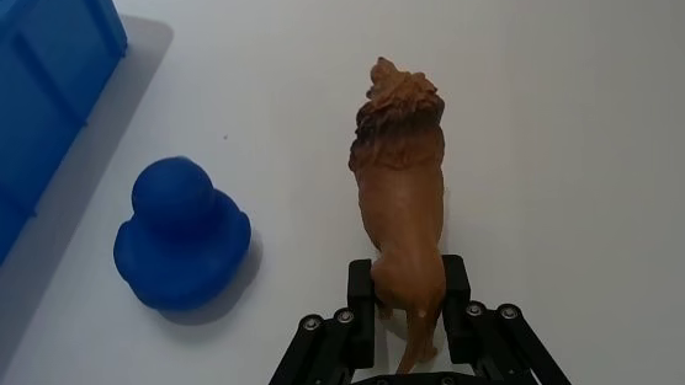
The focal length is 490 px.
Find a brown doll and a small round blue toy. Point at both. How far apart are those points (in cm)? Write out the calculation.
Brown doll: at (401, 176), depth ≈ 16.7 cm
Small round blue toy: at (182, 231), depth ≈ 16.7 cm
Gap in the image plane ≈ 7.8 cm
Depth gap = 16.7 - 16.7 = 0.0 cm
Total distance = √(gap in the image plane² + depth gap²) = √(7.8² + 0.0²) = 7.8 cm
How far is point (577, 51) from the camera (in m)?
0.294
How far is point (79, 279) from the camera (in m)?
0.185
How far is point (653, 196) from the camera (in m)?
0.234
